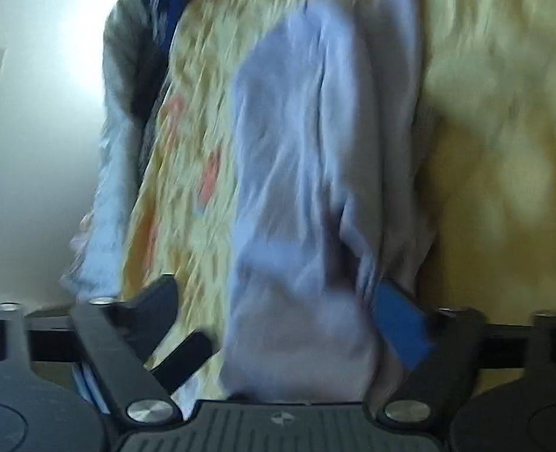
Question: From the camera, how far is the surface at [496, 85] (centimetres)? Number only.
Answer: 15.3

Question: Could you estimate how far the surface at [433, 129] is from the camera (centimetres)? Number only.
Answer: 18.4

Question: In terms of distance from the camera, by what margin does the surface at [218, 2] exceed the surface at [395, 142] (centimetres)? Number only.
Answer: 34.8

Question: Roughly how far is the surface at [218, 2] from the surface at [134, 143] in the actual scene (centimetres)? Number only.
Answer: 55.2

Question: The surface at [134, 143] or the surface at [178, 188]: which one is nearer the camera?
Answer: surface at [178, 188]

